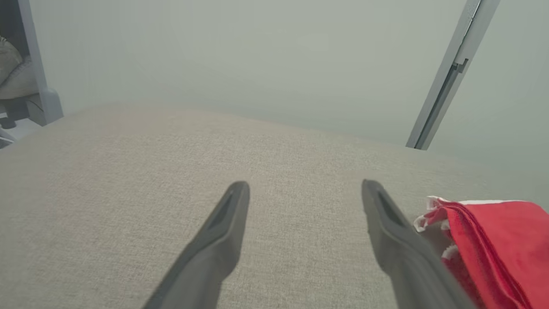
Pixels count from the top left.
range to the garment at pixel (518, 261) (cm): 18.8
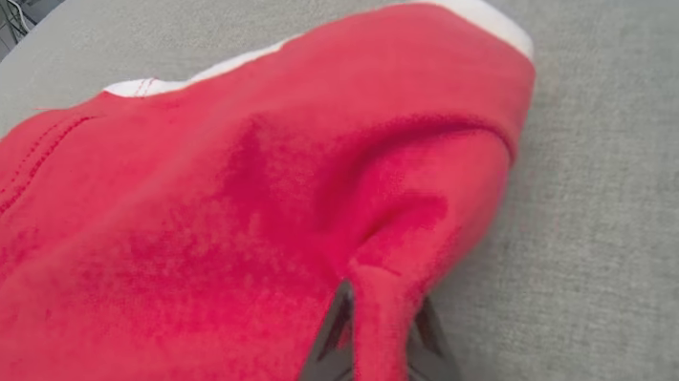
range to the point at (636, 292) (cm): 9.2
